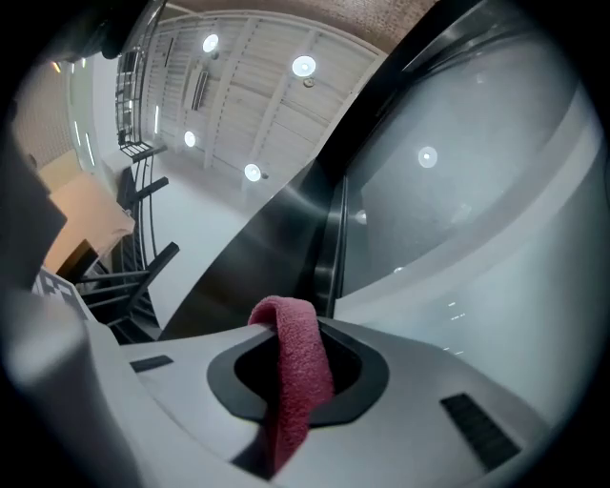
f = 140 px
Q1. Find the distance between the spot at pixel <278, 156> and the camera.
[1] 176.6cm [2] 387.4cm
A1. 2

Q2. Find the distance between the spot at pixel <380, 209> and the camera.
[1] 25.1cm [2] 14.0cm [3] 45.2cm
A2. 1

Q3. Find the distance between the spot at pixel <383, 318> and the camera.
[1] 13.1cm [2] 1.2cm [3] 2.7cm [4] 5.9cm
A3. 1

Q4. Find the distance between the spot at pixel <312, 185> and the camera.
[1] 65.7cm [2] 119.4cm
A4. 1

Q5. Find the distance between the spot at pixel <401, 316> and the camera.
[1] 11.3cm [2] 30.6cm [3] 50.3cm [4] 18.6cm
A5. 1

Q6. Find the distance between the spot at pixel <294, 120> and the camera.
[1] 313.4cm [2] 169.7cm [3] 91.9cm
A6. 1

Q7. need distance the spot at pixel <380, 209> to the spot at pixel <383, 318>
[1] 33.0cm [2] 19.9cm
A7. 2

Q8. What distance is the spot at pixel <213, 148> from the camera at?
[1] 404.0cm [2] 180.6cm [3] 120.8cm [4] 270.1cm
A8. 1

